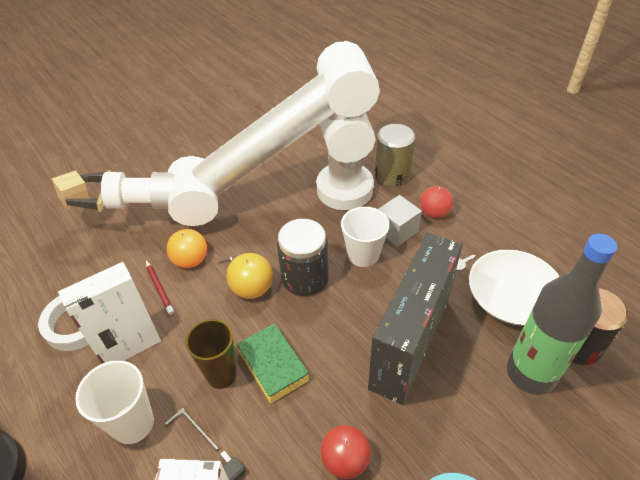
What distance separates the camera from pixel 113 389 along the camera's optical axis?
2.545 feet

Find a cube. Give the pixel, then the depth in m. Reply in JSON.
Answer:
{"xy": [70, 187], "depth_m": 0.949}

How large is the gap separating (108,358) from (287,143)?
0.458 meters

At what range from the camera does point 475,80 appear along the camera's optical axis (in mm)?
1377

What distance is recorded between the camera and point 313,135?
48.97 inches

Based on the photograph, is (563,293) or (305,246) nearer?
(563,293)

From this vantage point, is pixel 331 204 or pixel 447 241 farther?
pixel 331 204

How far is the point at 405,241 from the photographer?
3.349 feet

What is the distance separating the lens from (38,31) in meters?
1.614

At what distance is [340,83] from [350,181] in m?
0.231

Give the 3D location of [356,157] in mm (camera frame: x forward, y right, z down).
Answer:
(991, 67, -151)

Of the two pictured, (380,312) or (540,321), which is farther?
(380,312)

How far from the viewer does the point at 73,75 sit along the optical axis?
1444 mm

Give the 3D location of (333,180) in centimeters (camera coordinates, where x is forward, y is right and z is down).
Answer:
(106.2, 2.7, -11.7)

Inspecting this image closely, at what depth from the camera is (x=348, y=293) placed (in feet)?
3.098

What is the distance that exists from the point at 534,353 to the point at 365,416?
25.6 cm

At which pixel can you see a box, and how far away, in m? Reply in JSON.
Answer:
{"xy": [412, 318], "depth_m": 0.728}

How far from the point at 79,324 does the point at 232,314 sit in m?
0.248

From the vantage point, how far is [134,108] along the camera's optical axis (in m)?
1.335
